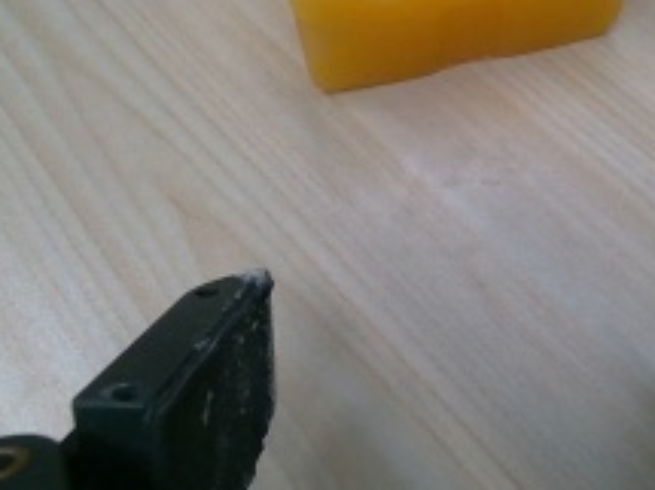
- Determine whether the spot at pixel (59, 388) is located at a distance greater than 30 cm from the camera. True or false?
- false
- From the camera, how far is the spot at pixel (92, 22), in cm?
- 16.8 cm
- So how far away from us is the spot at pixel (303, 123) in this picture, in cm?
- 14.7 cm
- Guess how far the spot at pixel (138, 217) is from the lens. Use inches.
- 5.6 in
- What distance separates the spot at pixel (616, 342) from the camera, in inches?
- 4.5 in
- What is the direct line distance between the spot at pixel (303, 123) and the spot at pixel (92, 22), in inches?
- 2.3 in
